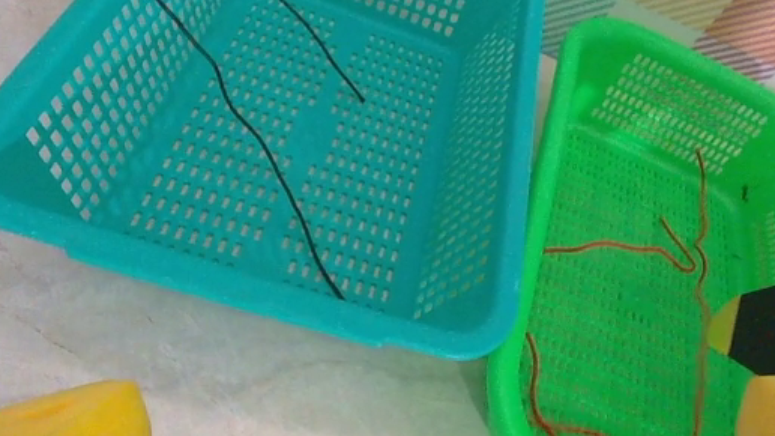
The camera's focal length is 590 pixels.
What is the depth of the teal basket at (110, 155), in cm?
31.7
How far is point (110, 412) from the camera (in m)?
0.084
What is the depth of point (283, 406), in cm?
33.3
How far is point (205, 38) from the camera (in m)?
0.440
